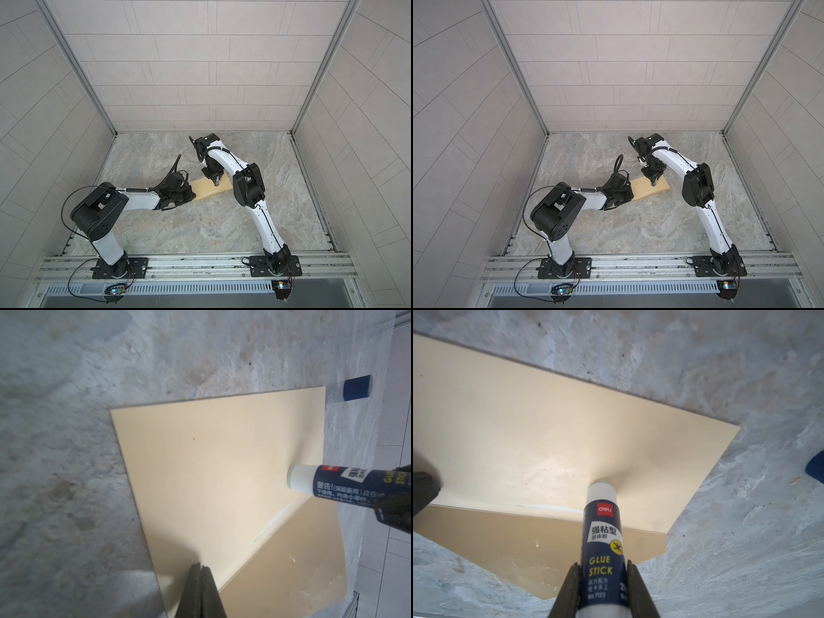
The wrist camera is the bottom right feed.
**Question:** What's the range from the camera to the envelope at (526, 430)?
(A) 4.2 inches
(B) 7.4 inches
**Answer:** A

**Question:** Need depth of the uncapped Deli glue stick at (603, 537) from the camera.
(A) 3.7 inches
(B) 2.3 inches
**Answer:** A

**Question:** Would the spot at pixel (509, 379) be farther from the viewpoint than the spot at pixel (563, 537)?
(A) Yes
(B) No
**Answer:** B

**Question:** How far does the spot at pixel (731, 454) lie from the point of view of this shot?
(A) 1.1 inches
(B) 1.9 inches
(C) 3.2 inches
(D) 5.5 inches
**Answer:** D

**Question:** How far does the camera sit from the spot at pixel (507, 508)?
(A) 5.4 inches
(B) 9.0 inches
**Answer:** A

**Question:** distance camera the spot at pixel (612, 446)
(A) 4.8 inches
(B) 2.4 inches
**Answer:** A

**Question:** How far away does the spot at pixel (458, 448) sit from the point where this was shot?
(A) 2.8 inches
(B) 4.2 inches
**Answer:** B

